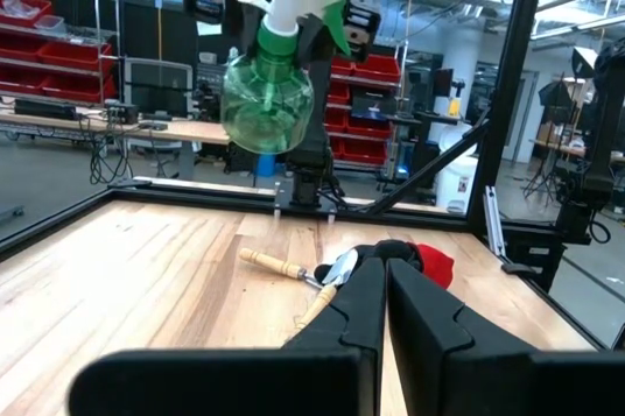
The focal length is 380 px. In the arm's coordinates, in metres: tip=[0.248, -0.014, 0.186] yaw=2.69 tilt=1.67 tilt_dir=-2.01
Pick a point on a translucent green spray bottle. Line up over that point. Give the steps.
Translucent green spray bottle: at (268, 89)
Going straight down, the gripper lands: below the image
Error right in the image: about -0.092 m
Error up in the image: about 0.235 m
Image right, in the arm's axes = (cos(yaw), sin(yaw)) = (cos(2.69), sin(2.69)) = (-0.900, 0.436)
Image up, in the arm's axes = (-sin(yaw), cos(yaw)) = (-0.436, -0.900)
Move = error right * image right + error up * image up = -0.092 * (-0.900, 0.436) + 0.235 * (-0.436, -0.900) = (-0.020, -0.252) m
Target = tip + move = (0.248, -0.014) + (-0.020, -0.252) = (0.228, -0.266) m
Distance to move = sqrt((-0.020)^2 + (-0.252)^2) = 0.253 m
Lined up before moving (within 0.02 m)? 0.253 >= 0.02, so no
